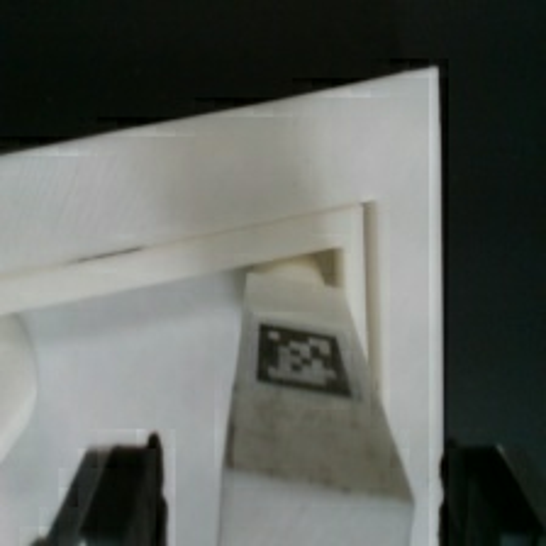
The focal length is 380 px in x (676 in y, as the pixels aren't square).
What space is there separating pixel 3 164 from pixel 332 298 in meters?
0.102

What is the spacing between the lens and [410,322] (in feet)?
0.418

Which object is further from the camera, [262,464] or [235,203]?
[235,203]

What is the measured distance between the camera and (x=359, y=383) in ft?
0.284

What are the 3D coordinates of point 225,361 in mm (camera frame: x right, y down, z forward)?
(-21, 21, 153)

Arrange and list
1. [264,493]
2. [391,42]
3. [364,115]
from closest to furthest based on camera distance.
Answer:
[264,493]
[364,115]
[391,42]

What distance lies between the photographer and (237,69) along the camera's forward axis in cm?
14.0

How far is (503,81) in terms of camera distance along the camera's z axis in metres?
0.144

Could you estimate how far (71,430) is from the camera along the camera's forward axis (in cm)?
15.6

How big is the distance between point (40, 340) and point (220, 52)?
0.307ft

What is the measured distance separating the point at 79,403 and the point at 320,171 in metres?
0.109

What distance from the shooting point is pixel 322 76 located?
141mm

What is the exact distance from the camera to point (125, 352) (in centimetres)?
15.2

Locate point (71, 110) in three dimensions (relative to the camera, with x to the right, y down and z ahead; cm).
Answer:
(-7.4, -3.2, 14.0)

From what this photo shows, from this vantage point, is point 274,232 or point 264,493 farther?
point 274,232

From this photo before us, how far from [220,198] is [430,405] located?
81mm

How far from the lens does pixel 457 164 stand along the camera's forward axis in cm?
14.7

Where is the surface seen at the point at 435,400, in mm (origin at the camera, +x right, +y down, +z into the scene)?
(54, 25, 131)

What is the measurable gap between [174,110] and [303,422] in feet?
0.308

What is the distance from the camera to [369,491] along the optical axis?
0.208ft

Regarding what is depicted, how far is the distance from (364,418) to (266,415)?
0.020m

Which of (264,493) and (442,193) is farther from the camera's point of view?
(442,193)

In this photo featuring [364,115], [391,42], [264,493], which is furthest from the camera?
[391,42]
